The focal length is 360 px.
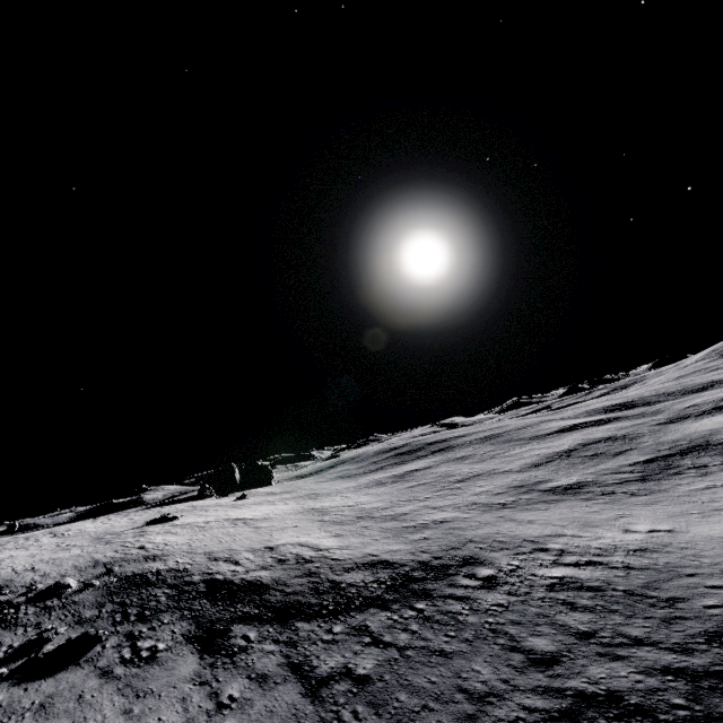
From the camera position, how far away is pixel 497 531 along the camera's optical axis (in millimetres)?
24688

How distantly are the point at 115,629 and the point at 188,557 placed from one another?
30.0 ft

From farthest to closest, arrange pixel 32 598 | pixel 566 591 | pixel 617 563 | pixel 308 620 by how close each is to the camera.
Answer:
1. pixel 32 598
2. pixel 308 620
3. pixel 617 563
4. pixel 566 591

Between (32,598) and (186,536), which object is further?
(186,536)

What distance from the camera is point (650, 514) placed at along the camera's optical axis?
846 inches

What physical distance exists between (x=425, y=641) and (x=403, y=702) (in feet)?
10.2

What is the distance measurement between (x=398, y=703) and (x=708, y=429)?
41.6 meters

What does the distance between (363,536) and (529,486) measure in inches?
653

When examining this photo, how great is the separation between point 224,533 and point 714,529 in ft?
119

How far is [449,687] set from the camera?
40.2 feet

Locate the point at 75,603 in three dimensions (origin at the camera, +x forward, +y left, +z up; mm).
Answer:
(22688, 17973, -15208)

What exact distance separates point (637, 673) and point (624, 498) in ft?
57.8

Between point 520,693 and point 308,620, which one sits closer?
point 520,693

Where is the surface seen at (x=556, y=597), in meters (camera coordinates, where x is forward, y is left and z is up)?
(15.63, -8.43, -10.19)

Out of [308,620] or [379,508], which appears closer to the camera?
[308,620]

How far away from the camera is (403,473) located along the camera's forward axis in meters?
67.3

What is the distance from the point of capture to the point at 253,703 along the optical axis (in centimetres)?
1366

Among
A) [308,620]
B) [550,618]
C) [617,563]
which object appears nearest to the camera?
[550,618]

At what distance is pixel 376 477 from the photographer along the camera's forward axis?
72938 millimetres

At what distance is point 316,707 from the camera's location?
12828 mm

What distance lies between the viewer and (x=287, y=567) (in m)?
25.5

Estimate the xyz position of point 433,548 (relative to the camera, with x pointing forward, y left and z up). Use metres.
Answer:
(24.36, -4.83, -12.60)

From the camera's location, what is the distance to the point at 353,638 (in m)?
16.3
